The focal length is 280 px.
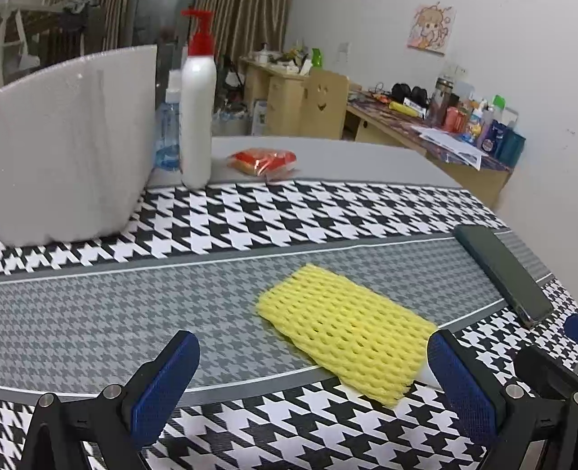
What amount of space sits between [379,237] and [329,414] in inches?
7.31

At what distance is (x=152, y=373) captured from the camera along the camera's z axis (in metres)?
0.08

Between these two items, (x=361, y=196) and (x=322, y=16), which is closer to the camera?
(x=361, y=196)

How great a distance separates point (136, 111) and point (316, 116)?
1013 mm

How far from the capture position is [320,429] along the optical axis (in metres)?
0.12

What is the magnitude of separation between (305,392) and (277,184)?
23.8cm

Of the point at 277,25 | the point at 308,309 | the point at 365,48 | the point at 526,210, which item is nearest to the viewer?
the point at 308,309

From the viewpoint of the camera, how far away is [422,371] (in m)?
0.15

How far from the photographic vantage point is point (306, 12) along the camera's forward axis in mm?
2276

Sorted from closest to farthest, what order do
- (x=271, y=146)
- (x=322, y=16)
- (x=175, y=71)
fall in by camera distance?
(x=175, y=71) < (x=271, y=146) < (x=322, y=16)

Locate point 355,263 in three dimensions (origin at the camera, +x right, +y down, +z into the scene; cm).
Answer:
(5.8, 2.5, 23.6)

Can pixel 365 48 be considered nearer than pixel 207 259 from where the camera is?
No

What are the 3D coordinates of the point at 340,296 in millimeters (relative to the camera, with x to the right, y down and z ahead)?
(34, 41, 179)

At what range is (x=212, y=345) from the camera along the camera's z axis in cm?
15.8

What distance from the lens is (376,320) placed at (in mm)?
163

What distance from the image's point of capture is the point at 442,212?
345 millimetres

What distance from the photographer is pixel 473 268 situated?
25.5 cm

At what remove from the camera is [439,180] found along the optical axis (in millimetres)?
442

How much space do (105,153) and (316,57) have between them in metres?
2.50

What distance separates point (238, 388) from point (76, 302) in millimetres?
139

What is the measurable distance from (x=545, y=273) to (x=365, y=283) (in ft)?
1.05

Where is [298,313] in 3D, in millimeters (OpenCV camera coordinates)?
(5, 48, 167)

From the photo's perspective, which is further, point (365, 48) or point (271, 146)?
point (365, 48)
